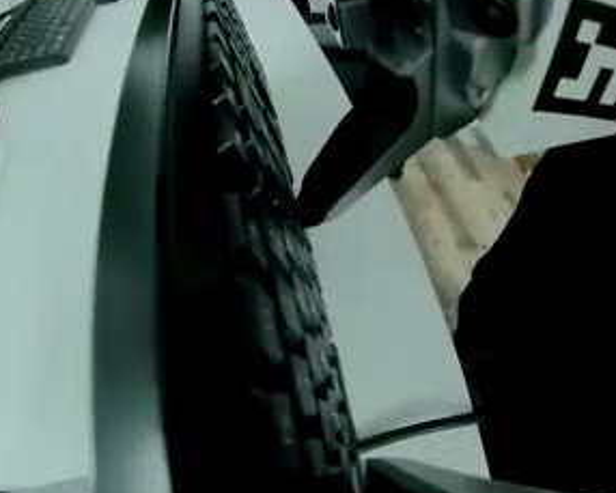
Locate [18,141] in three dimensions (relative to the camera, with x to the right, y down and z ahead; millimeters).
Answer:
(-270, -114, 241)

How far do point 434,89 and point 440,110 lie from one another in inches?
0.53

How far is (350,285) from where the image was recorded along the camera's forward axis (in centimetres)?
19.4

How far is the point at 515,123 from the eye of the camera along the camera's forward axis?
0.423 ft

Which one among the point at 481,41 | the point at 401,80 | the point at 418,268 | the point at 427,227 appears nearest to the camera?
the point at 481,41

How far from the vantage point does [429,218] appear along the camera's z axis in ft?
4.122

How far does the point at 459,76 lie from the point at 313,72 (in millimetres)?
215

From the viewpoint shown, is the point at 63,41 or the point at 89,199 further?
the point at 63,41

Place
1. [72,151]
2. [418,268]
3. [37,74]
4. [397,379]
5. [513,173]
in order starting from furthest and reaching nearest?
[513,173], [37,74], [72,151], [418,268], [397,379]

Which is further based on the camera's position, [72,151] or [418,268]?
[72,151]

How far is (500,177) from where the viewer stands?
145.4 cm

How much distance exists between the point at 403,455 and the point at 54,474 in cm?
19.2

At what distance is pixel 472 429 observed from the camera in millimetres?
157

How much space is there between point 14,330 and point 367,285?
0.749 ft

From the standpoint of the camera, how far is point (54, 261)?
18.2cm

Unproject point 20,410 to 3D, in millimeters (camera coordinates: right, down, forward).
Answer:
(-168, 90, 130)

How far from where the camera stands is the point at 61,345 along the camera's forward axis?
15.4 centimetres

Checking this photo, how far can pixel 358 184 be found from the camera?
17.6 centimetres

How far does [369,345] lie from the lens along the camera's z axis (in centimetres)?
17.6

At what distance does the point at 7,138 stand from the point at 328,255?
1.079 feet

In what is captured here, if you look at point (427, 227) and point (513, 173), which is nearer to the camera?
point (427, 227)

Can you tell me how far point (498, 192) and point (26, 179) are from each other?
5.303ft

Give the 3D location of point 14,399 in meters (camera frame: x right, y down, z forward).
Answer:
(-0.174, 0.084, 0.133)
